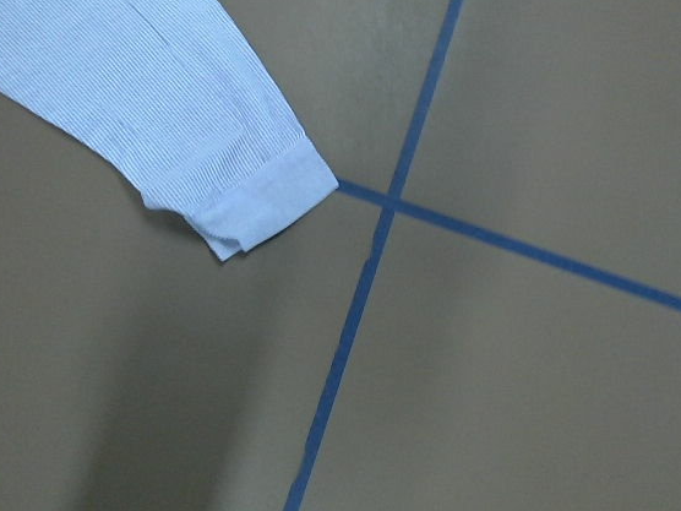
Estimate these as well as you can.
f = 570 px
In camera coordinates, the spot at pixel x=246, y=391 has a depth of 38.6 cm.
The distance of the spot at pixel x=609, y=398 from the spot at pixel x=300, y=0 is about 37.4 cm.
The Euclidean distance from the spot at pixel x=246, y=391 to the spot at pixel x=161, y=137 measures 19.0 cm.
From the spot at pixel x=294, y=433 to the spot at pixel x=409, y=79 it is 27.3 cm.
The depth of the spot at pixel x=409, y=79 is 43.1 cm.
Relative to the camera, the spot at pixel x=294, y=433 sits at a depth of 38.4 cm.
